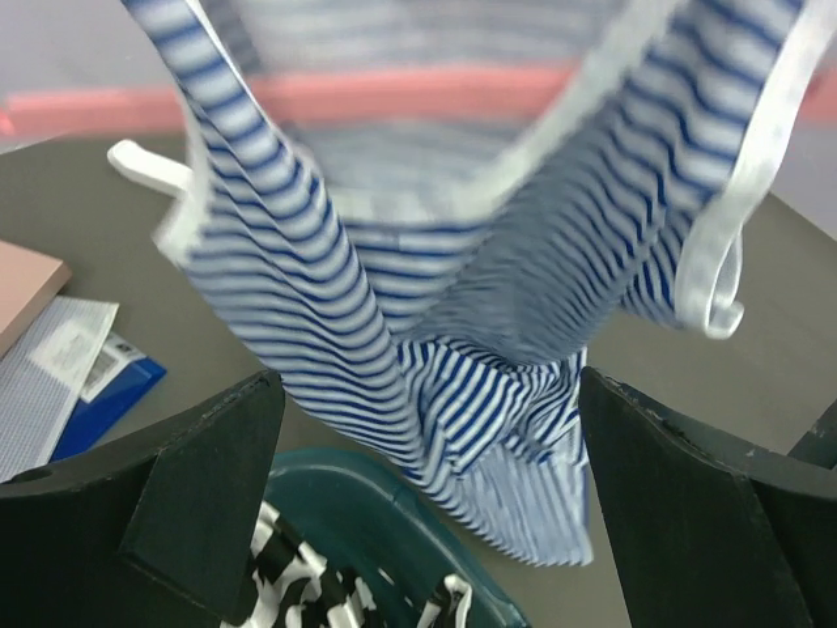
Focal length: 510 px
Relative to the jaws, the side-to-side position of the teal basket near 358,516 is 4.4 centimeters to the left.
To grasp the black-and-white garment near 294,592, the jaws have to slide left.
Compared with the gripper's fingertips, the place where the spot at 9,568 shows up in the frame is lower.
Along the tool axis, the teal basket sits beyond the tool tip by 3.1 centimeters.
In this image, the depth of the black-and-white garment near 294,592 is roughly 28.2 centimeters.
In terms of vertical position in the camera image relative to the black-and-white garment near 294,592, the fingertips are further up.
